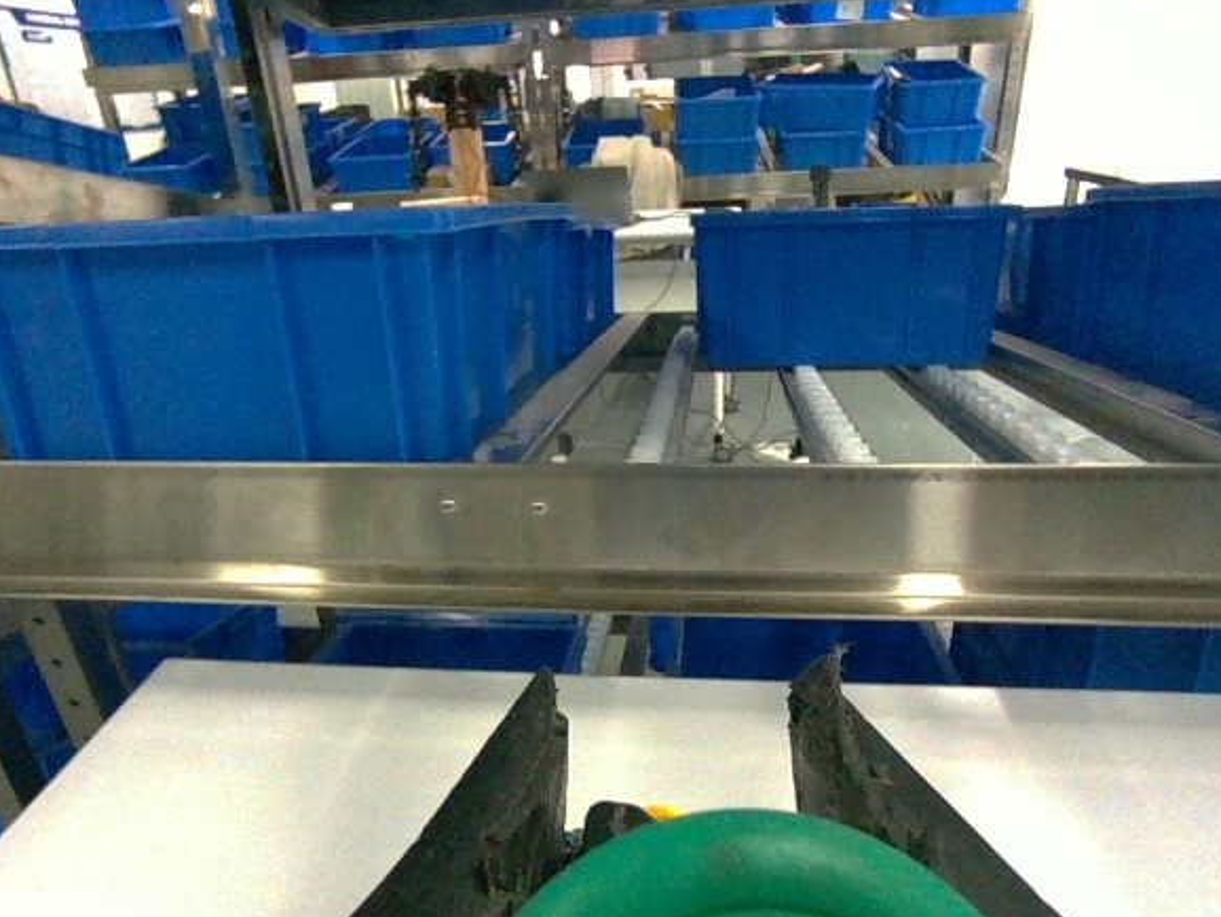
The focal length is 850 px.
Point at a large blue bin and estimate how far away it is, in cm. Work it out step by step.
Position in the image: (900, 294)
Opposite edges: (699, 290), (997, 284)
Size in the image = sqrt((997 - 699)**2 + (290 - 284)**2) = 298 px
True size ~ 31.2 cm
Depth = focal length * true size / size in the image = 850 * 31.2 / 298 = 89.0 cm
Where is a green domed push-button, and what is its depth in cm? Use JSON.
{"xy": [727, 899], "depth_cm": 6.5}
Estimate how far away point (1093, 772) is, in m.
0.50
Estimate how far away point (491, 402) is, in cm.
60.2
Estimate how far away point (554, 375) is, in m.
0.81
